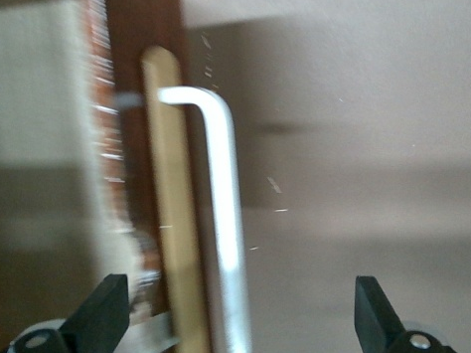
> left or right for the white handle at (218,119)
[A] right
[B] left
B
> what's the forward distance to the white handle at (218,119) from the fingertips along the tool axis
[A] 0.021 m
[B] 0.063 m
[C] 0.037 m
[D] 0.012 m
C
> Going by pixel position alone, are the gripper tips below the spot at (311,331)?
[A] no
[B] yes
A
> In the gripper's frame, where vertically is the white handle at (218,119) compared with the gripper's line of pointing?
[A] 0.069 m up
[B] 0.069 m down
A
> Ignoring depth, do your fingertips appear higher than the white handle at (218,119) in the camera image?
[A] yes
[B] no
B
